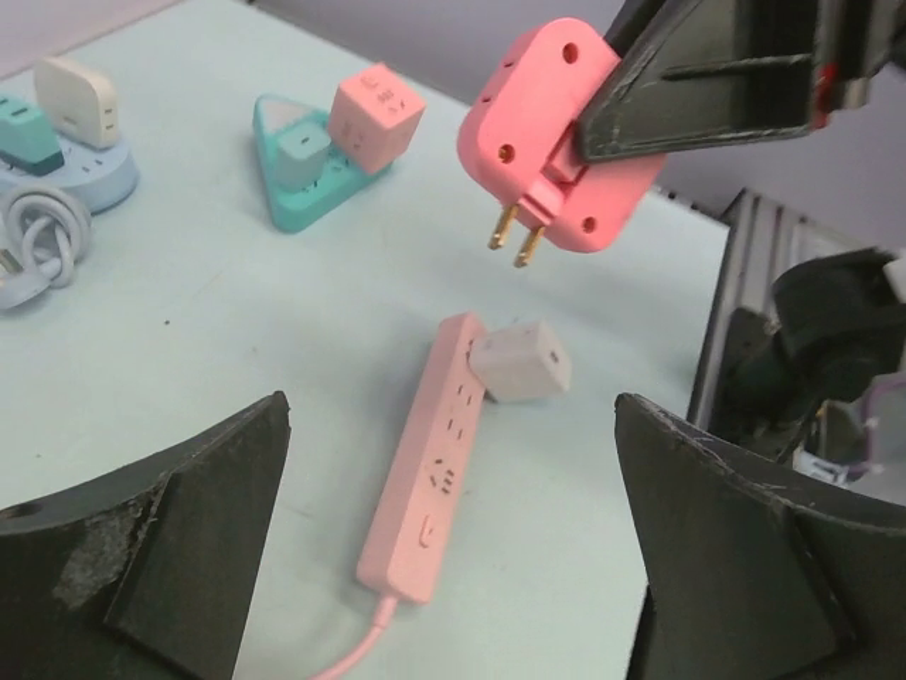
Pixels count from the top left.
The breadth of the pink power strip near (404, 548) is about 47 mm.
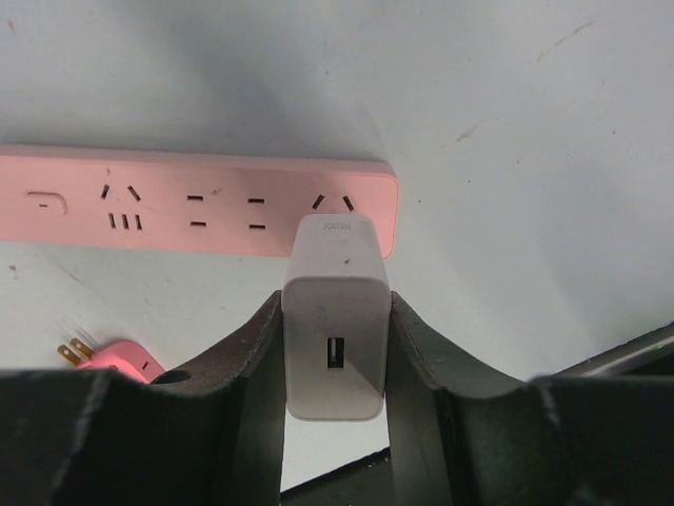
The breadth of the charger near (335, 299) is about 30 mm.
